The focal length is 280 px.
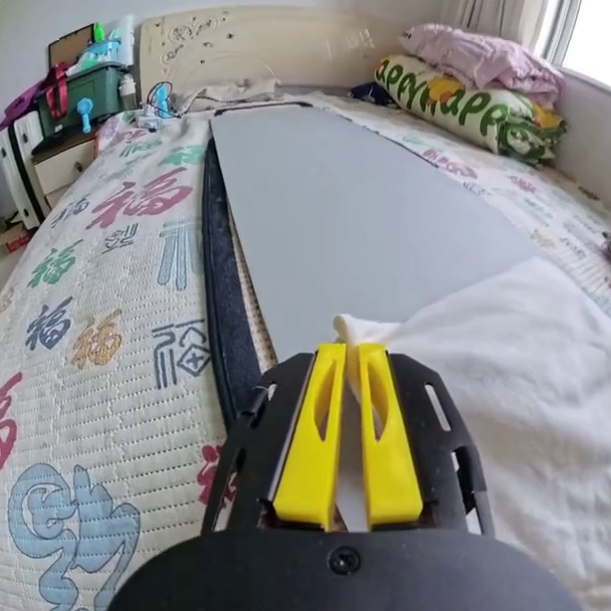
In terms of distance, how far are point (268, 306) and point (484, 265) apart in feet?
1.03

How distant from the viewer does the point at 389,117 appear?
1.28m

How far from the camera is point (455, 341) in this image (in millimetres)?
206

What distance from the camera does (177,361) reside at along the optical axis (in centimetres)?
27.3

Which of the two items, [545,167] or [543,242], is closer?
[543,242]

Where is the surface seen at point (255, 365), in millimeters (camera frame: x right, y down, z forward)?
(-47, 55, 259)

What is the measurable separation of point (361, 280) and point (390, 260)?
0.06 m

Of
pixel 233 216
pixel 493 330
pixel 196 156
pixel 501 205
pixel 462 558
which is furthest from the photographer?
pixel 196 156

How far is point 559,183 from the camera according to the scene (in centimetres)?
97.4

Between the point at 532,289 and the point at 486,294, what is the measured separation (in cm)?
6.0

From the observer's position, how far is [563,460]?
13.8cm

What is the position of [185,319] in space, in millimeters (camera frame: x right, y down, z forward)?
(-136, 13, 308)

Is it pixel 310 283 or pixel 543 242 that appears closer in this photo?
pixel 310 283

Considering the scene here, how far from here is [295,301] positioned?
307 millimetres

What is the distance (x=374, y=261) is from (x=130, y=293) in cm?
32.3

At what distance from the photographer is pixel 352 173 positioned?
1.866 ft

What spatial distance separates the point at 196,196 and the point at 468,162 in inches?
34.19

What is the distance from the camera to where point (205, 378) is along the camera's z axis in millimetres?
260

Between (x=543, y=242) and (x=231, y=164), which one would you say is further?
(x=231, y=164)

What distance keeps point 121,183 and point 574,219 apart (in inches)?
53.68

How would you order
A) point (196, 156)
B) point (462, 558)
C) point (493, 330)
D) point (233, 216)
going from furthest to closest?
point (196, 156), point (233, 216), point (493, 330), point (462, 558)

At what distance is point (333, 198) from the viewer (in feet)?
1.57

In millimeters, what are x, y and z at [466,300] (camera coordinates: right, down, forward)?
(144, -7, 227)
